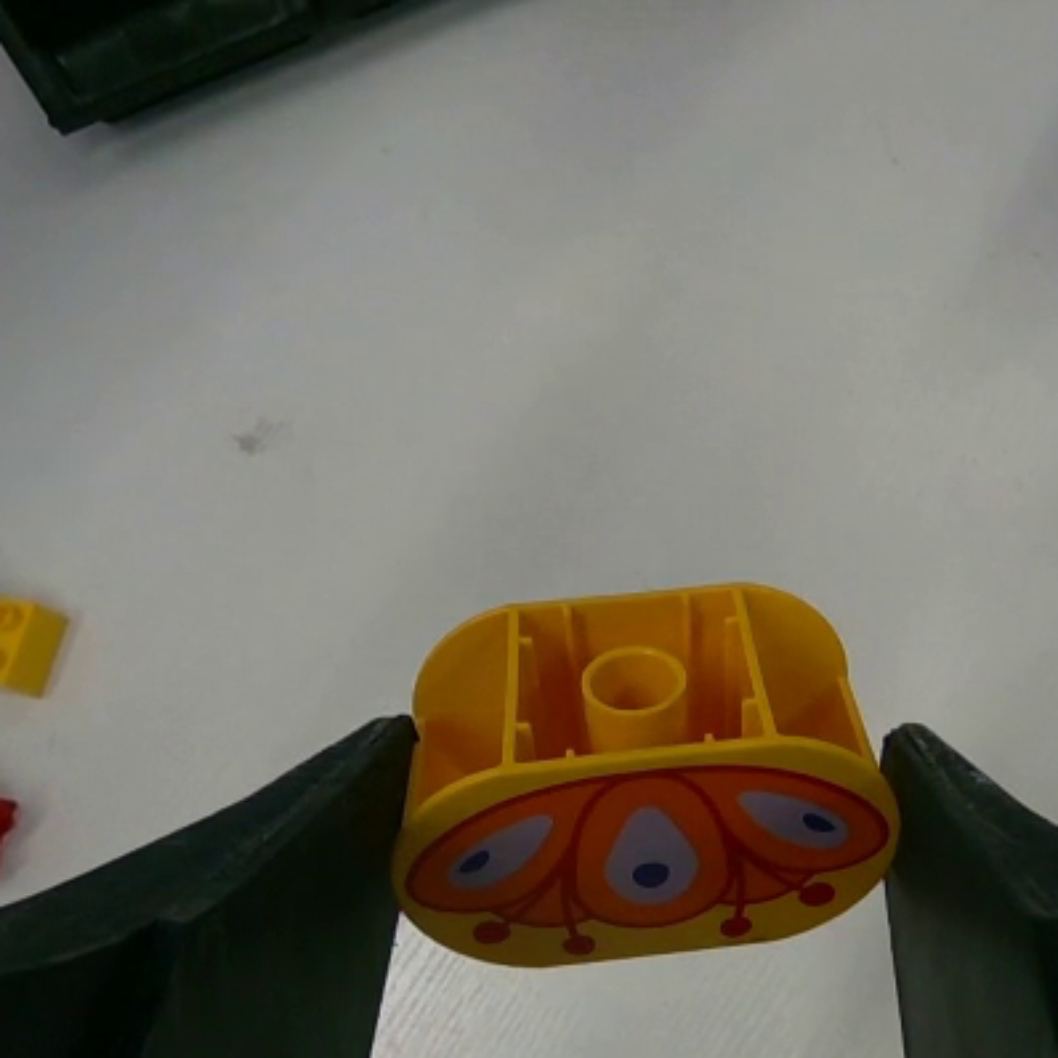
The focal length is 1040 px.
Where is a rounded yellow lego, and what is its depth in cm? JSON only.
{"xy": [639, 774], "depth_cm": 11.5}
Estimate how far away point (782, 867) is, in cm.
12.8
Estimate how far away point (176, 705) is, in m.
0.370
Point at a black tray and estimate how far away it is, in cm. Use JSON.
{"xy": [158, 30], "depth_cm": 42.0}
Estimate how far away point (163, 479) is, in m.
0.400
